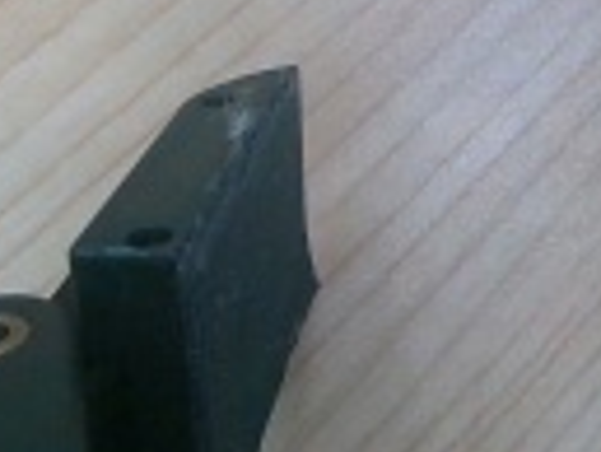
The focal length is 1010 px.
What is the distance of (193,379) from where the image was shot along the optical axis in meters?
0.075

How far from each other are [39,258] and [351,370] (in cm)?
3.9

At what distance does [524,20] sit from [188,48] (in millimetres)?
44

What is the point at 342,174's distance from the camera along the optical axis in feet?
0.403

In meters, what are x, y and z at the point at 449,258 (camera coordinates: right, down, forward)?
(0.017, 0.004, 0.117)

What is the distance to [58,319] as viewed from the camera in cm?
7.4

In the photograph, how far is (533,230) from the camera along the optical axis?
0.116m

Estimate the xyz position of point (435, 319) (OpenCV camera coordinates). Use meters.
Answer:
(0.015, 0.010, 0.114)

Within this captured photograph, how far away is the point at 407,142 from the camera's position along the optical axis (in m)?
0.123

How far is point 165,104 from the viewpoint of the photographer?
0.130 meters

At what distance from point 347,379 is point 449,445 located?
0.043 feet

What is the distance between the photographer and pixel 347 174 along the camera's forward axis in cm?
12.3

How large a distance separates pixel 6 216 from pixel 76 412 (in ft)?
0.219

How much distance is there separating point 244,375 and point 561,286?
0.045 m

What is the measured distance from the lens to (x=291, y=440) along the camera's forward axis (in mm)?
112

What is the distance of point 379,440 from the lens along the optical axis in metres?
0.111

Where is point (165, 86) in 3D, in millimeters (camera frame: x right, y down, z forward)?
(-17, -18, 132)
